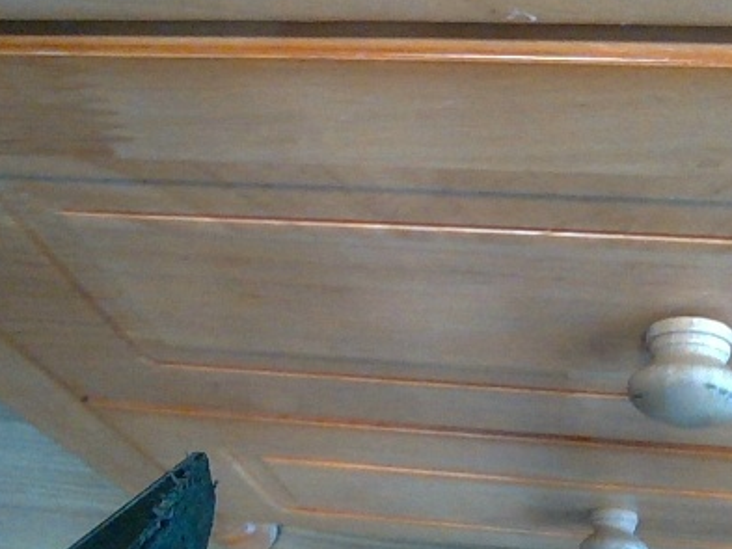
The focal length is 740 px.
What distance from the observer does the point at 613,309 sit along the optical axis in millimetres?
154

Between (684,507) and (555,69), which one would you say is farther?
(684,507)

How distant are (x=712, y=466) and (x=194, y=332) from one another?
0.529ft

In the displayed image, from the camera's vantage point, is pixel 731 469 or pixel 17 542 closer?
pixel 731 469

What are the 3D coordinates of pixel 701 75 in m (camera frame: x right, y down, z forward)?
(0.047, -0.028, 0.102)

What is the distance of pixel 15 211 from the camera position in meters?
0.164

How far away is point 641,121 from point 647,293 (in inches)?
1.89

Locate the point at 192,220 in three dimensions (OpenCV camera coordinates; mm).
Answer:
(-34, -11, 154)

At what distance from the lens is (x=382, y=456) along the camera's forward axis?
259 mm

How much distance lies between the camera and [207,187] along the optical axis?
0.474 feet

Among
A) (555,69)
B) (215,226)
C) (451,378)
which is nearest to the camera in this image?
(555,69)

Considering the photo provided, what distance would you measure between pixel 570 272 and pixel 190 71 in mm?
79

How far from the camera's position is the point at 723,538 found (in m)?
0.285

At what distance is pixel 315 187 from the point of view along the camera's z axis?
0.138 m

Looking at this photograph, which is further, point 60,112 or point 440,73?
point 60,112

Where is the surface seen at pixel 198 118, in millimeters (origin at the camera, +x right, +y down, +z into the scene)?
(-28, -26, 128)

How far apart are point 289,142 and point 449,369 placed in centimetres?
8.6

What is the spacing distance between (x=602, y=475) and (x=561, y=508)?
4.5cm

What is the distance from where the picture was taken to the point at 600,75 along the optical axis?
0.105 meters

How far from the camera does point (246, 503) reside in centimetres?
34.6

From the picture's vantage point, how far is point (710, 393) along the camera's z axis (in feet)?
0.455

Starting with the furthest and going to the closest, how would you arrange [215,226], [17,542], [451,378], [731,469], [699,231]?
[17,542] > [731,469] > [451,378] > [215,226] > [699,231]

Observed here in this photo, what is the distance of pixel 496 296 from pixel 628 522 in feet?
0.522
